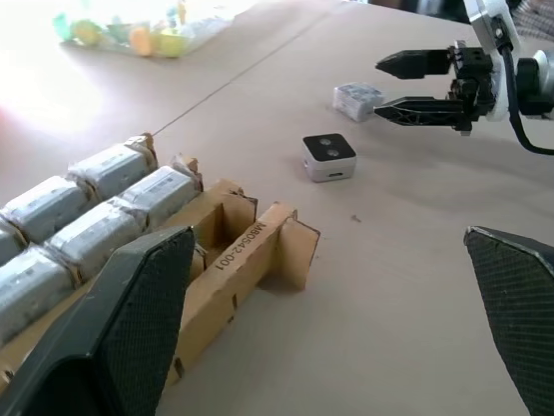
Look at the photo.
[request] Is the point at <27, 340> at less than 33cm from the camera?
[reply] yep
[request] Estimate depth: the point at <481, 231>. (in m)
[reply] 0.090m
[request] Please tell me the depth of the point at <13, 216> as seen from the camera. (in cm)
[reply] 20.2cm
